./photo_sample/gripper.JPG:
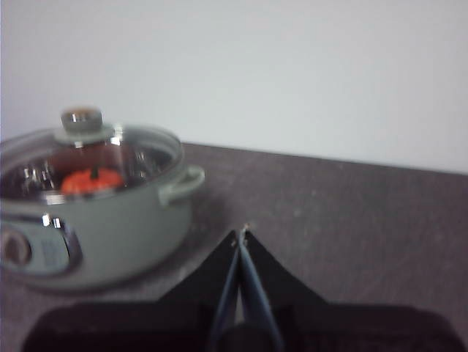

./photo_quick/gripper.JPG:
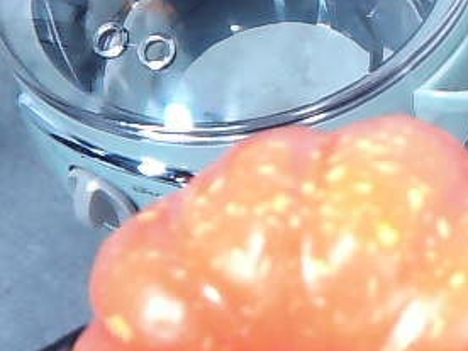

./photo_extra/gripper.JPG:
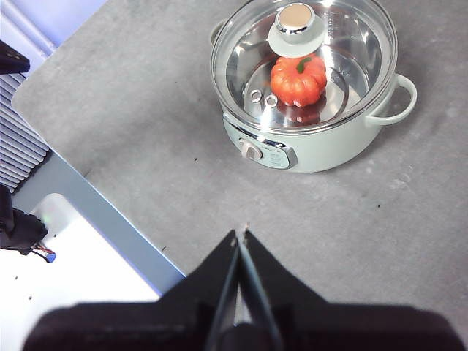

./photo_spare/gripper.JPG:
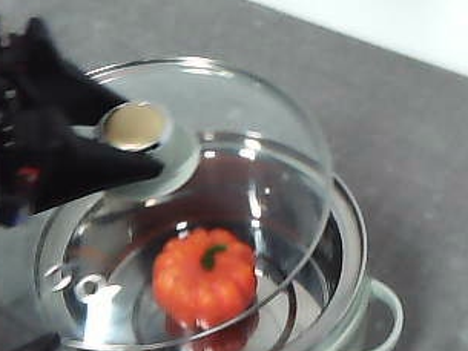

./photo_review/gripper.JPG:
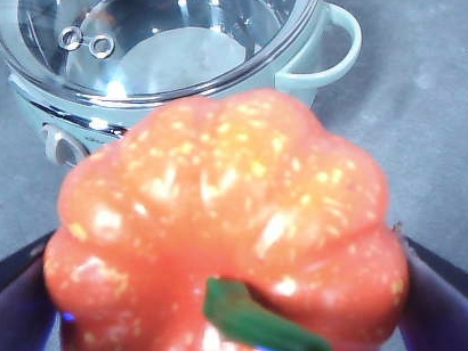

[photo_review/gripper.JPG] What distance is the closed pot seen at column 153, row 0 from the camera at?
Around 484 mm.
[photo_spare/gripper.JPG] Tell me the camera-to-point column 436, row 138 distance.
About 751 mm from the camera.
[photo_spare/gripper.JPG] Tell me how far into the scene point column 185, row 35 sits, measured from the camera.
The camera is 911 mm from point column 185, row 35.
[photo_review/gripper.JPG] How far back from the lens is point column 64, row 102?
It's roughly 321 mm from the lens.
